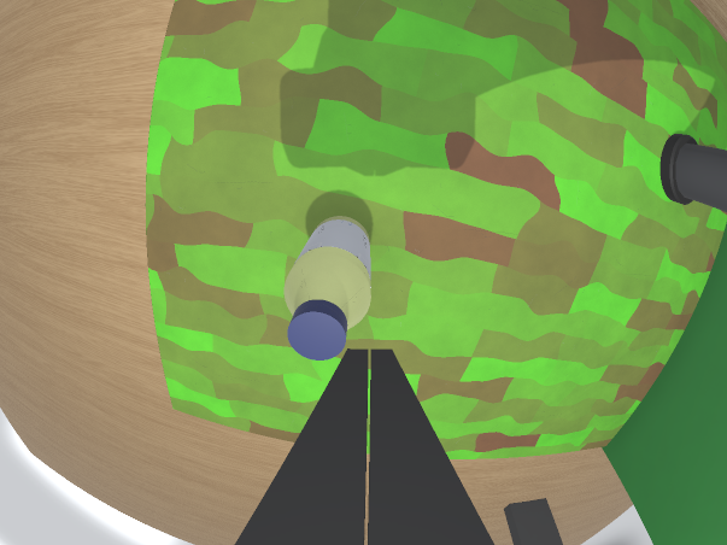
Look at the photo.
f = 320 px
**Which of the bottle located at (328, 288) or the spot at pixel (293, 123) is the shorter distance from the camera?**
bottle located at (328, 288)

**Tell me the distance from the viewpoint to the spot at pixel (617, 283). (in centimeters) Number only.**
30.8

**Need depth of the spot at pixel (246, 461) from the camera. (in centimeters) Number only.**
154.4

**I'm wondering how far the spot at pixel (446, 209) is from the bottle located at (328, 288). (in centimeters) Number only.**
16.0

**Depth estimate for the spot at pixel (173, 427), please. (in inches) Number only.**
57.8

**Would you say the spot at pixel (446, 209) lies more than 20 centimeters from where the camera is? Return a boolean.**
true

